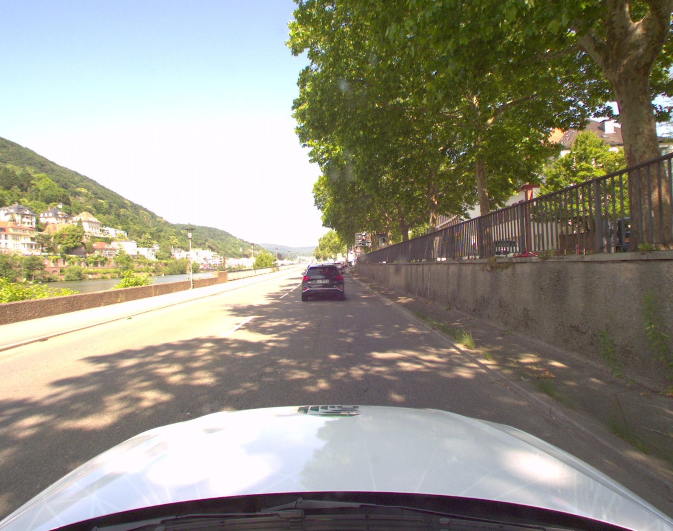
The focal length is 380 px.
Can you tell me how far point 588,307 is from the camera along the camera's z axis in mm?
5075

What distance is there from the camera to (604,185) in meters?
5.08

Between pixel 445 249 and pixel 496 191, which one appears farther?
pixel 496 191

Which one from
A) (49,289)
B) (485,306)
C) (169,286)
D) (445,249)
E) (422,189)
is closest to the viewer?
(485,306)

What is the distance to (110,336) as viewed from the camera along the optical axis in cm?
865

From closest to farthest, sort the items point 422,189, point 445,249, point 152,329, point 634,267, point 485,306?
point 634,267 → point 485,306 → point 152,329 → point 445,249 → point 422,189

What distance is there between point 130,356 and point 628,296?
738 centimetres

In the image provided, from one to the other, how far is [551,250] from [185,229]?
79.8ft

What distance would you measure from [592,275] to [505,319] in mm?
2647

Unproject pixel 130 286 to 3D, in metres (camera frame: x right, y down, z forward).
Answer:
(-11.14, 1.12, 19.91)

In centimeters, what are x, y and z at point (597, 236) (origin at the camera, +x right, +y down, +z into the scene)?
(345, -39, 514)

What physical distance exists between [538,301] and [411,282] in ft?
31.6

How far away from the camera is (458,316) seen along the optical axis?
9.73 metres

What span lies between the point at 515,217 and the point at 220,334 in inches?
255

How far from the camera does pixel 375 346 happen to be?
6.85 m

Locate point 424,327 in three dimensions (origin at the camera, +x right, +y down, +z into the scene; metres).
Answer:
(1.99, 1.40, 8.73)

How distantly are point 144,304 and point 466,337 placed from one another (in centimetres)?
1457

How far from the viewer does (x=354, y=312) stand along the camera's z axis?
37.7 feet

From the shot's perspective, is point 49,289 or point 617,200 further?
point 49,289

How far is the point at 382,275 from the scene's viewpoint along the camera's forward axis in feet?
81.8

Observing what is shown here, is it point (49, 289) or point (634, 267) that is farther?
point (49, 289)

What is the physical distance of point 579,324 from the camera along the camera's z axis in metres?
5.28

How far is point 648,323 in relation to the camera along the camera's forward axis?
13.5ft
